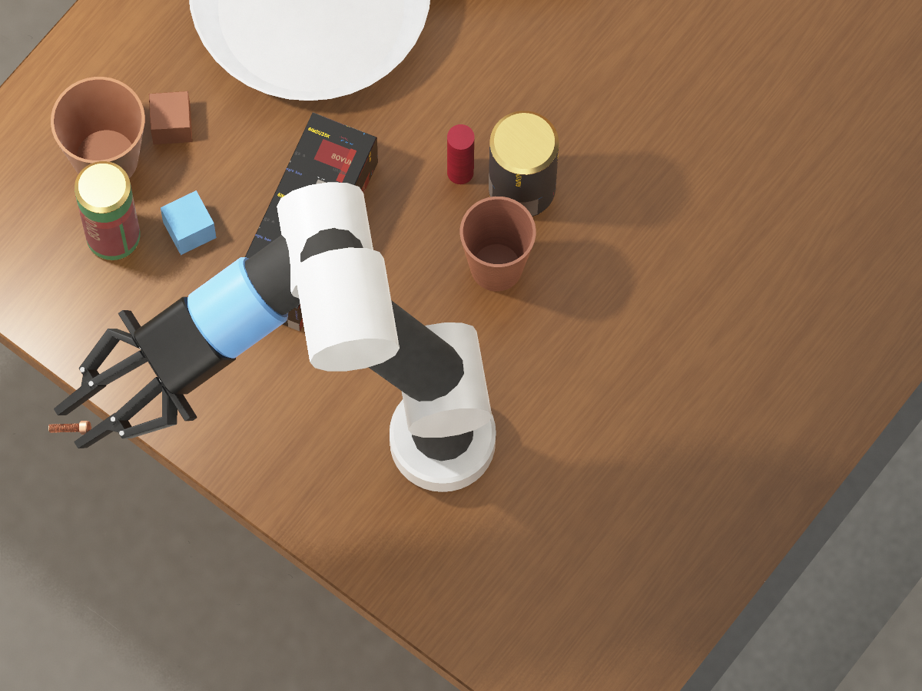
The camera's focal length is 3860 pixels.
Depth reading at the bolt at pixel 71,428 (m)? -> I'd say 3.49 m.
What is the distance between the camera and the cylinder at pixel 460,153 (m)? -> Somewhere near 3.73 m.
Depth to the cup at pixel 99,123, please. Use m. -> Close to 3.80 m.
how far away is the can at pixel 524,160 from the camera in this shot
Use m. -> Roughly 3.68 m from the viewpoint.
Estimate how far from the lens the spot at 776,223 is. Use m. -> Looks like 3.79 m.
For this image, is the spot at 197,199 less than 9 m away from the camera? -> Yes
